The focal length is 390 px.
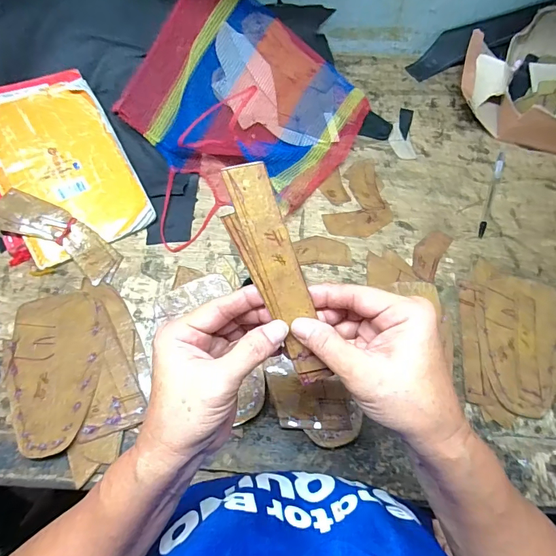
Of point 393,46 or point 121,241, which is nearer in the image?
point 121,241

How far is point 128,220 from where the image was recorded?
18.75 inches

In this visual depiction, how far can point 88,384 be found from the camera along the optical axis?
1.329 ft

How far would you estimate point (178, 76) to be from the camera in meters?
0.52

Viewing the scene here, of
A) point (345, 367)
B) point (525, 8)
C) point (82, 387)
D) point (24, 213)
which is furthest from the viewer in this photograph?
point (525, 8)

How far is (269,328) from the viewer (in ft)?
0.80

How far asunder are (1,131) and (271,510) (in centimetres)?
49.2

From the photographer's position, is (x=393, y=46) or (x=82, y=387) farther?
(x=393, y=46)

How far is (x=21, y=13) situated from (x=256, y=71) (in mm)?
296

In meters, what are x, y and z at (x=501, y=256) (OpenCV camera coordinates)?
(0.278, -0.026, 0.488)

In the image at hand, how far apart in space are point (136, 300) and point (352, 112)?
38.2 cm

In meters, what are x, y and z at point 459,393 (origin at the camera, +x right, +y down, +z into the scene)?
(0.196, 0.125, 0.424)

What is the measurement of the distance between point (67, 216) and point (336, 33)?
47.3 centimetres

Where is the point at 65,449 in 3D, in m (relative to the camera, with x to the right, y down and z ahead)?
(-0.207, 0.166, 0.381)

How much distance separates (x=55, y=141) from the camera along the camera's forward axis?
472 millimetres

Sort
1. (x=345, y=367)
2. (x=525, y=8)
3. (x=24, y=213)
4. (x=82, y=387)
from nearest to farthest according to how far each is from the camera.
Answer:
(x=345, y=367) < (x=82, y=387) < (x=24, y=213) < (x=525, y=8)

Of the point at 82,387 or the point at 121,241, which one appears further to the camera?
the point at 121,241

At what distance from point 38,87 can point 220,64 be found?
0.23 m

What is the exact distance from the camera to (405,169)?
53.6 centimetres

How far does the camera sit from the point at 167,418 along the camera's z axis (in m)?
0.22

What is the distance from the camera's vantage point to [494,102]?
0.56 m

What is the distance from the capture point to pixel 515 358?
1.424 feet

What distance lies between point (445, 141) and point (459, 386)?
1.107ft
